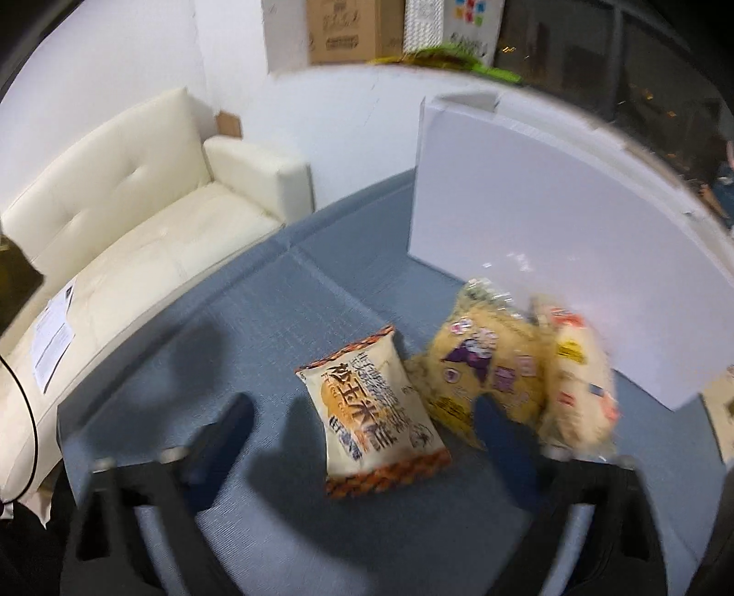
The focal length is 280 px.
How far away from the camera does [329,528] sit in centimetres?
10.6

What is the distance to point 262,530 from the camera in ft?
0.339

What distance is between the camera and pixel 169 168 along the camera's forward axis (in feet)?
2.469

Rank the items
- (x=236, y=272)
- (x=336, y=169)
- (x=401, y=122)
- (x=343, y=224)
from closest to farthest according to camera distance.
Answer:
1. (x=236, y=272)
2. (x=343, y=224)
3. (x=401, y=122)
4. (x=336, y=169)

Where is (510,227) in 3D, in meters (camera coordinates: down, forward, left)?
(-0.052, 0.141, -0.086)

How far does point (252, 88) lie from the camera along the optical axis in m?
0.566

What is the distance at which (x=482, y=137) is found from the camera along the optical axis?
0.372 feet

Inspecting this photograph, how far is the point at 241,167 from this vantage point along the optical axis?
699 mm

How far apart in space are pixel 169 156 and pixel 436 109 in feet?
3.529

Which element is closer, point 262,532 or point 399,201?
point 262,532

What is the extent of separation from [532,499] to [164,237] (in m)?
0.950

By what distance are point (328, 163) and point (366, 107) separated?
19.8 centimetres

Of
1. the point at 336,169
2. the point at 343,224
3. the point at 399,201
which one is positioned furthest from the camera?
the point at 336,169

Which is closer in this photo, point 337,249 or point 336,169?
point 337,249

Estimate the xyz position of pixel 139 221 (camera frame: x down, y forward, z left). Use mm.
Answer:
(-350, 751, 813)

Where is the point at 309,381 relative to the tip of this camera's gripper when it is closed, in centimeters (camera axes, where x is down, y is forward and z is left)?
(-0.3, 1.2, 2.8)

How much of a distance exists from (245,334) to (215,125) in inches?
47.51

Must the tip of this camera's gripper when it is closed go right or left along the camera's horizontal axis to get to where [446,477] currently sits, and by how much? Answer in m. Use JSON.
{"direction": "right", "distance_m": 0.041}

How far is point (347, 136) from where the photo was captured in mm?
485

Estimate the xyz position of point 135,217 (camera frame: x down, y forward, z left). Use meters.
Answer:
(-0.360, 0.728, 0.821)

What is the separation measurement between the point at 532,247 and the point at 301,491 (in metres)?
0.182

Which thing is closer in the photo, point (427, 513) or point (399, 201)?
point (427, 513)

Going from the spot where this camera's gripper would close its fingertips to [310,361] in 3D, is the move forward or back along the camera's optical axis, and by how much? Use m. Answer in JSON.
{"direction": "forward", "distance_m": 0.032}

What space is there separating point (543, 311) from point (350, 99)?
0.505 meters

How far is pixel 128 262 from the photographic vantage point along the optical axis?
0.620m

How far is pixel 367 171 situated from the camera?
1.681ft

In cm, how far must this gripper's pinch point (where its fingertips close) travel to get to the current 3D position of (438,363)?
4.1
